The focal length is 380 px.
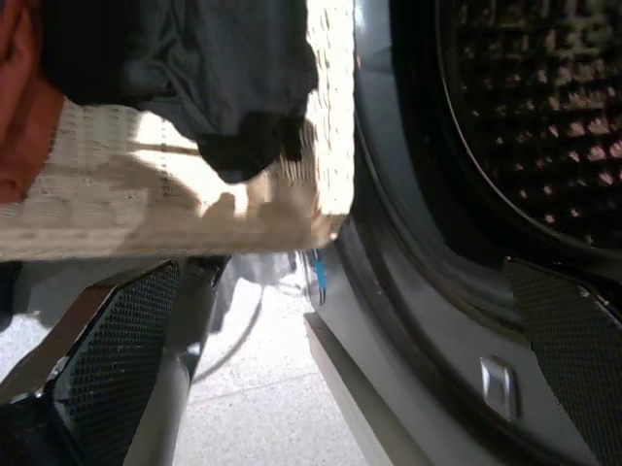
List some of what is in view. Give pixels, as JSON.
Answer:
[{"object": "perforated drum", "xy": [544, 127]}]

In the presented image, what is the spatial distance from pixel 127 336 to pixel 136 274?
0.60 inches

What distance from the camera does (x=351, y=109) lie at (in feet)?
0.824

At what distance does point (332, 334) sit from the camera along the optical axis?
496 mm

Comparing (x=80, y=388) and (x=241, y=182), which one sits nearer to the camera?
(x=80, y=388)

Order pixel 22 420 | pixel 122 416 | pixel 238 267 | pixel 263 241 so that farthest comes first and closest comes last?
pixel 238 267
pixel 263 241
pixel 122 416
pixel 22 420

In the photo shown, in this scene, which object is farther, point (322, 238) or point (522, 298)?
point (322, 238)

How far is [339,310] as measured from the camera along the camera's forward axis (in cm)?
41.6

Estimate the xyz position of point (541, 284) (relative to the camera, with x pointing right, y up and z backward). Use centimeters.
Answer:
(5.5, -1.3, -9.0)

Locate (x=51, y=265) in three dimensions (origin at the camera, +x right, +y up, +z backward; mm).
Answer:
(-356, -46, -517)

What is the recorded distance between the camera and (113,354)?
0.073 m

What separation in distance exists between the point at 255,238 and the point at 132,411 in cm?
16.8

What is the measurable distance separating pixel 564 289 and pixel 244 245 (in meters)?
0.186

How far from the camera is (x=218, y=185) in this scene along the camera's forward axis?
279 mm

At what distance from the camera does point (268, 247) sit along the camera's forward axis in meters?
0.245

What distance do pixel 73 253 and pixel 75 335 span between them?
0.549 ft

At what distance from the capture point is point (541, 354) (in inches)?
3.58

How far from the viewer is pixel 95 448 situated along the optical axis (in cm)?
6.6
